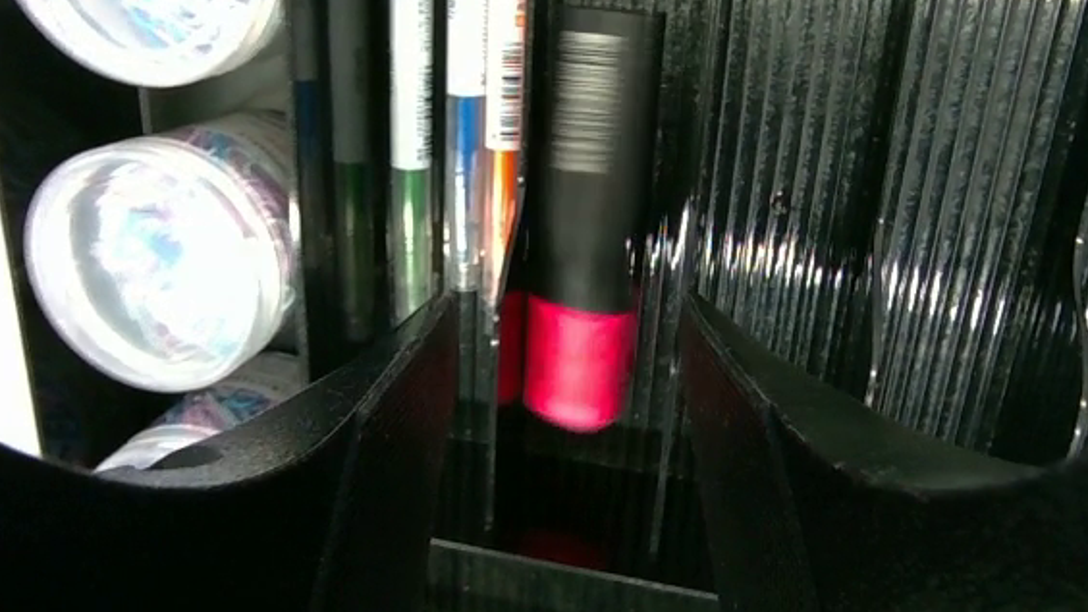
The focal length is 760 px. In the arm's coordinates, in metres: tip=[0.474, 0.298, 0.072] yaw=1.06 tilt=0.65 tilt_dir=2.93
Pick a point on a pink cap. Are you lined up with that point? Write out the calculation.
Pink cap: pixel (579, 354)
Where the gripper would land if lowered vertically: (598, 248)
Gap right in the picture: about -0.005 m
Gap up in the picture: about -0.029 m
Picture right, in the arm's axes = (cos(yaw), sin(yaw)) = (cos(1.06), sin(1.06)) = (0.489, 0.872)
Picture up, in the arm's axes = (-sin(yaw), cos(yaw)) = (-0.872, 0.489)
Move = gap right * picture right + gap up * picture up = -0.005 * (0.489, 0.872) + (-0.029) * (-0.872, 0.489) = (0.023, -0.019) m
Target = tip + move = (0.474, 0.298) + (0.023, -0.019) = (0.497, 0.279) m
Distance to move = sqrt(0.023^2 + (-0.019)^2) = 0.030 m
Lined up (within 0.02 m)? 0.030 >= 0.02, so no
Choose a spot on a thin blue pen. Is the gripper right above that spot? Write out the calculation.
Thin blue pen: pixel (463, 78)
Where the gripper would land if lowered vertically: (598, 248)
Gap right in the picture: about -0.036 m
Gap up in the picture: about 0.038 m
Picture right, in the arm's axes = (cos(yaw), sin(yaw)) = (cos(1.06), sin(1.06)) = (0.489, 0.872)
Picture up, in the arm's axes = (-sin(yaw), cos(yaw)) = (-0.872, 0.489)
Move = gap right * picture right + gap up * picture up = -0.036 * (0.489, 0.872) + 0.038 * (-0.872, 0.489) = (-0.051, -0.013) m
Target = tip + move = (0.474, 0.298) + (-0.051, -0.013) = (0.423, 0.285) m
Distance to move = sqrt((-0.051)^2 + (-0.013)^2) = 0.053 m
Lined up (within 0.02 m)? 0.053 >= 0.02, so no
